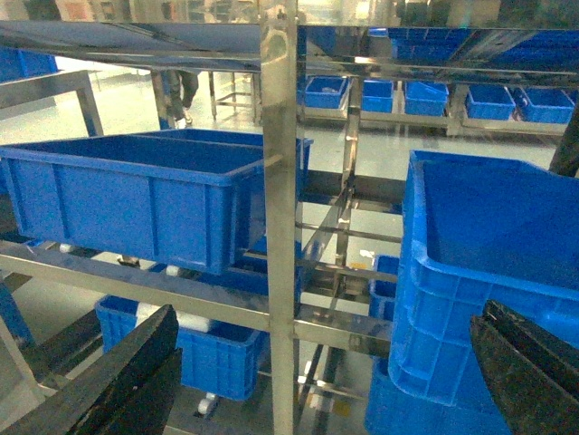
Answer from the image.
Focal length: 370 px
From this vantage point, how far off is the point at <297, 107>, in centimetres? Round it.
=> About 38 cm.
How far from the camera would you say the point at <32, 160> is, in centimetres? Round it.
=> About 63 cm.
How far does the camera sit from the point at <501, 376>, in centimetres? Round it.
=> About 9 cm.
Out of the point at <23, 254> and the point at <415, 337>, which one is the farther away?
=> The point at <23, 254>.
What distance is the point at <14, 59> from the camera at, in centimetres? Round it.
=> About 105 cm.
